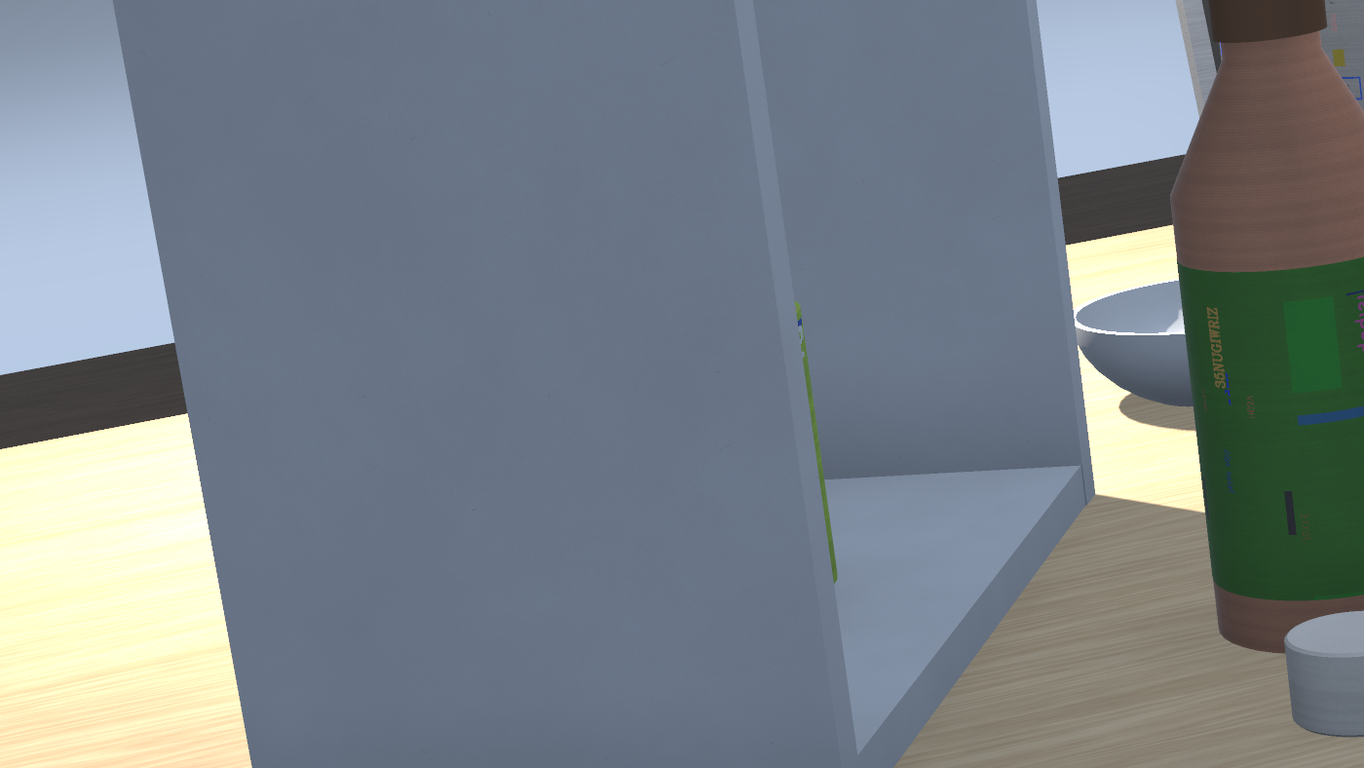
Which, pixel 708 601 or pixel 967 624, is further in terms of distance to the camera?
pixel 967 624

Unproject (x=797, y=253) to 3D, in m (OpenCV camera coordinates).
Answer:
(0.038, -0.043, 1.024)

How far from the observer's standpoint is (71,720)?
3.086 ft

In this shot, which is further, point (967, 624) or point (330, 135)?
point (967, 624)

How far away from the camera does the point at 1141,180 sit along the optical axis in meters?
5.500

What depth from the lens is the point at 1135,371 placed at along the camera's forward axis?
3.619ft

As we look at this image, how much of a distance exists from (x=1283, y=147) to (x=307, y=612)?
278 millimetres

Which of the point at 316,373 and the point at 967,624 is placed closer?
the point at 316,373

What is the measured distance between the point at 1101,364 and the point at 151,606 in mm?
344

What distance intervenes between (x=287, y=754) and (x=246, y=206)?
0.470 ft

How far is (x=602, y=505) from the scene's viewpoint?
0.757 metres

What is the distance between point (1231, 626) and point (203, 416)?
0.930 feet

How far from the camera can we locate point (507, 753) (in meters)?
0.782

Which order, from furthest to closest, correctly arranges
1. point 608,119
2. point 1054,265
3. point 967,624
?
point 1054,265 → point 967,624 → point 608,119

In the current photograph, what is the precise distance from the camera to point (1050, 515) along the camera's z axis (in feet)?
3.176

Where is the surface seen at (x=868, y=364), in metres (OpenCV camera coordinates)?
(0.061, -0.007, 1.025)

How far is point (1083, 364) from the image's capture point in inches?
47.83

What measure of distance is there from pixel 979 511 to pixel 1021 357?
0.202 feet

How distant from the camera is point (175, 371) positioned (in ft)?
16.543

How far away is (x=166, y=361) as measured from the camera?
5.149 meters

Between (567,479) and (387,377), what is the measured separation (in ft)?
0.169

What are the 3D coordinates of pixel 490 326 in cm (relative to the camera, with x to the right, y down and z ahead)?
(-4.6, -1.4, 75.5)

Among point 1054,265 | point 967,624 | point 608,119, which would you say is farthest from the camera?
point 1054,265
